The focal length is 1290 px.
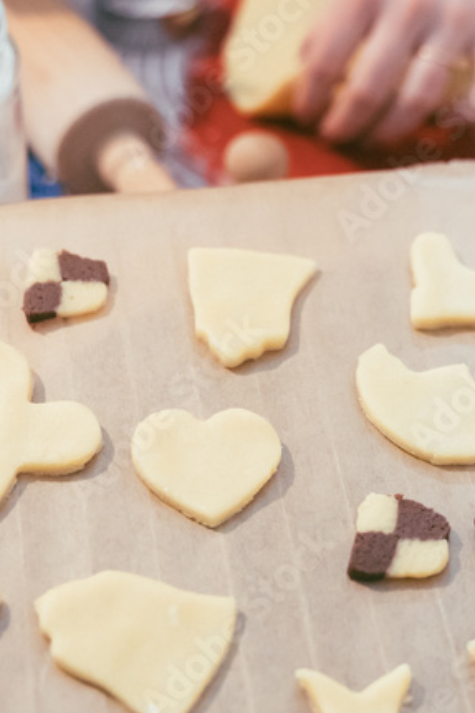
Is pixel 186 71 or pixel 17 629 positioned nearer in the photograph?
pixel 17 629

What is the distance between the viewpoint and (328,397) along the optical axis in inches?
24.9

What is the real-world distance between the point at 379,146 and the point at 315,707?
539mm

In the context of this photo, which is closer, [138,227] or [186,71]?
[138,227]

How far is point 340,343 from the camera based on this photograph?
0.65m

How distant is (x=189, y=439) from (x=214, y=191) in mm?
174

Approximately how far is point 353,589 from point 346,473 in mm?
64

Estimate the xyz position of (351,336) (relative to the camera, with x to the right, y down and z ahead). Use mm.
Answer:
(59, -10, 657)

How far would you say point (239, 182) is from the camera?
0.83 meters

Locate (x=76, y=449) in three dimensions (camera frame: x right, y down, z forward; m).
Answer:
(-0.07, 0.04, 0.60)

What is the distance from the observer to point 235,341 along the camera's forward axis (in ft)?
2.08

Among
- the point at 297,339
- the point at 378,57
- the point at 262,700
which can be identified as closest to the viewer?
the point at 262,700

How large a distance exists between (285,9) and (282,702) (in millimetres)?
639

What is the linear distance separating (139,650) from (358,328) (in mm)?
215

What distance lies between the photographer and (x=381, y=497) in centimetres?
58

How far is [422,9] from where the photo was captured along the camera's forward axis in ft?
3.12

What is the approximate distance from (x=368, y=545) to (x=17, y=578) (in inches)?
6.0

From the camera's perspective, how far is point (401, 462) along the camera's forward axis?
61cm

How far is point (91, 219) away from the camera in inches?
27.6

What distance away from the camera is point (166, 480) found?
0.59 meters

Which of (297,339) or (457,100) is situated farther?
(457,100)

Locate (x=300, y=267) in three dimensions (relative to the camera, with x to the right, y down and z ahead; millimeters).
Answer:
(33, -47, 677)

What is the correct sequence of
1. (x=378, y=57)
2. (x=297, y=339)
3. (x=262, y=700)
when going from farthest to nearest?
(x=378, y=57)
(x=297, y=339)
(x=262, y=700)
